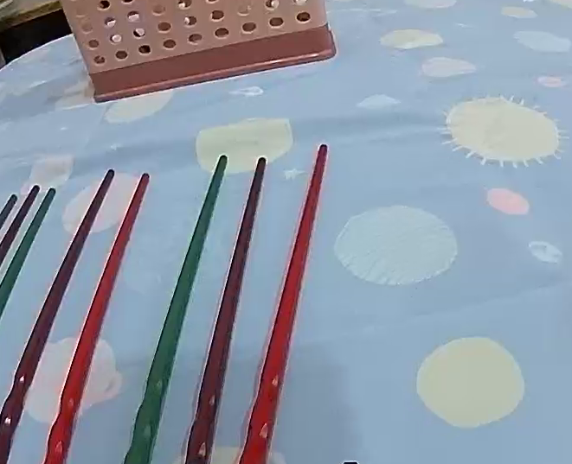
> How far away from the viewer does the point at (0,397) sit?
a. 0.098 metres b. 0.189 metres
b
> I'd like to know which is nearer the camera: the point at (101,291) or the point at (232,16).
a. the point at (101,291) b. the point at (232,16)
a
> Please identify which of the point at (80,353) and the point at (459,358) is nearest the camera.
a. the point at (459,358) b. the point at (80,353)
a
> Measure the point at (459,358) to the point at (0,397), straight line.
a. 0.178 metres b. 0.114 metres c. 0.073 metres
a
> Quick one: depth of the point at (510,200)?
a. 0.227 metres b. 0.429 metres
a
